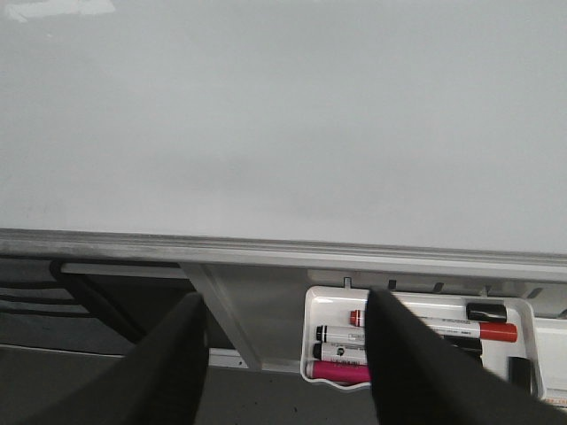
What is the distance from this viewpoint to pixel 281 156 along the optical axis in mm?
263

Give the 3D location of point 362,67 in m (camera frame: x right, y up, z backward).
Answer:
(0.041, 0.073, -0.235)

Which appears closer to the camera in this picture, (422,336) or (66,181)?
(422,336)

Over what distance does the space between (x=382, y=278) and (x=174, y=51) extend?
25.8 centimetres

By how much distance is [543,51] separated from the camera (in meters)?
0.22

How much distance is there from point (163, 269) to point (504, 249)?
299 mm

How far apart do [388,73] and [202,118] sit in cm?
11.0

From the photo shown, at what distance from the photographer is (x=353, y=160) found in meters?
0.26

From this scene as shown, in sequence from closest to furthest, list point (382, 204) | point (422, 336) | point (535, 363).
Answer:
point (422, 336), point (382, 204), point (535, 363)

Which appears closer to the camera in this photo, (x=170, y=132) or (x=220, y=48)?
(x=220, y=48)

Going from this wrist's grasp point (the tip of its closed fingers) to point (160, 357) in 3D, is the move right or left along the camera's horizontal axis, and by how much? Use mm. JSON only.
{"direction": "left", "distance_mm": 24}

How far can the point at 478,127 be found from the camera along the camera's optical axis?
9.40 inches

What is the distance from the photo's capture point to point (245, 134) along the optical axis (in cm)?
26.1

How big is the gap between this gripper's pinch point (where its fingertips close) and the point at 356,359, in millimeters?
294

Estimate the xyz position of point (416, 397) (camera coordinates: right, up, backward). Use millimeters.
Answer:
(23, -35, -79)

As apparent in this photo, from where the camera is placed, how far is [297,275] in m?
0.40

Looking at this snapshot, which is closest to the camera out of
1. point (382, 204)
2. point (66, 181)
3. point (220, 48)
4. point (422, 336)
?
point (422, 336)

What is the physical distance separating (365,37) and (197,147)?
0.12 metres

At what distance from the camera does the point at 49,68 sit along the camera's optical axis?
0.865 feet

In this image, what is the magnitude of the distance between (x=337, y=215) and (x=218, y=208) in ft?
0.26

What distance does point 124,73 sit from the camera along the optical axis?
25.7 centimetres

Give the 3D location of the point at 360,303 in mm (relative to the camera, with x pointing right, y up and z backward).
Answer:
(69, -95, -411)

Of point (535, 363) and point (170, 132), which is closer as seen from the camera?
point (170, 132)

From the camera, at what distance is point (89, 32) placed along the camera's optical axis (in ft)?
0.82

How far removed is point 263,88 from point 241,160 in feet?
0.15

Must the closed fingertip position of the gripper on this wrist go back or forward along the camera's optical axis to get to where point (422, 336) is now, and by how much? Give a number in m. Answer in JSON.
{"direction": "back", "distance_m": 0.031}

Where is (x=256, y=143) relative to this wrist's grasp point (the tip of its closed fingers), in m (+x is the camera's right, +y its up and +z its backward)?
(-0.019, 0.068, -0.145)
